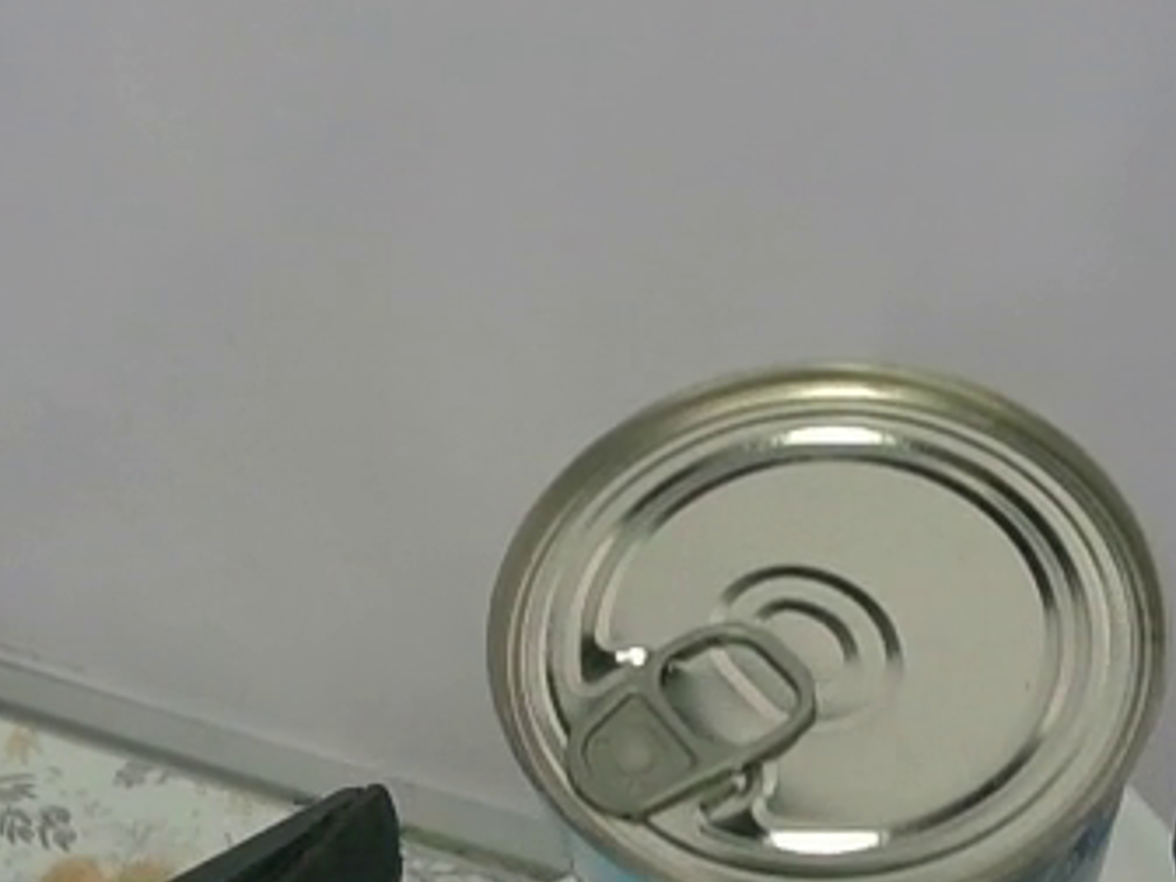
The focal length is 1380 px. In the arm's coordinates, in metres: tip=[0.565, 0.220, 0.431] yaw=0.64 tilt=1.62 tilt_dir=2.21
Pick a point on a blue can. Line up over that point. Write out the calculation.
Blue can: pixel (838, 799)
Going straight down, the gripper lands at: (798, 874)
Offset right in the image: about 0.004 m
Offset up in the image: about 0.009 m
Image right, in the arm's axes = (cos(yaw), sin(yaw)) = (cos(0.64), sin(0.64)) = (0.802, 0.597)
Image up, in the arm's axes = (-sin(yaw), cos(yaw)) = (-0.597, 0.802)
Move = offset right * image right + offset up * image up = 0.004 * (0.802, 0.597) + 0.009 * (-0.597, 0.802) = (-0.002, 0.010) m
Target = tip + move = (0.565, 0.220) + (-0.002, 0.010) = (0.563, 0.230) m
Distance to move = sqrt((-0.002)^2 + 0.010^2) = 0.010 m
Lined up already (within 0.02 m)? 0.010 < 0.02, so yes
